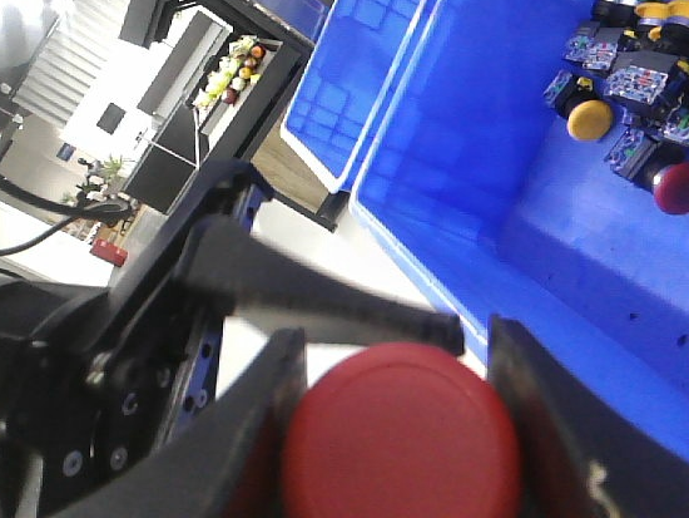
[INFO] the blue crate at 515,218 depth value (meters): 0.603
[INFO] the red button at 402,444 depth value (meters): 0.087
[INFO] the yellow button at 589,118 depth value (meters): 0.527
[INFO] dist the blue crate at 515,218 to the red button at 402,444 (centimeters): 53.2
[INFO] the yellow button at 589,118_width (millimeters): 37
